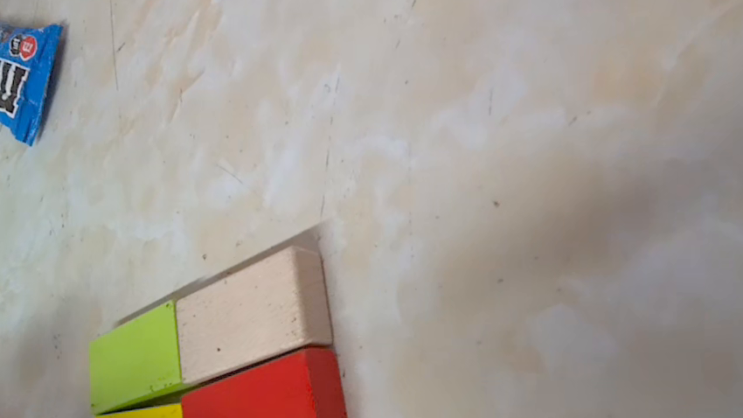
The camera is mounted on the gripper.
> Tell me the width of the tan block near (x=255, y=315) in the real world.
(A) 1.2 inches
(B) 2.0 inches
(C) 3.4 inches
A
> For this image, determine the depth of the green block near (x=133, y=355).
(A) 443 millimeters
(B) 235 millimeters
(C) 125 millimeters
B
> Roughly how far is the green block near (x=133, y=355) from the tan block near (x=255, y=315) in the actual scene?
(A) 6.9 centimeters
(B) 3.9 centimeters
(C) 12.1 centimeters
A
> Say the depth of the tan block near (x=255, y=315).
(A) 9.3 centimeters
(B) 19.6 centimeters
B
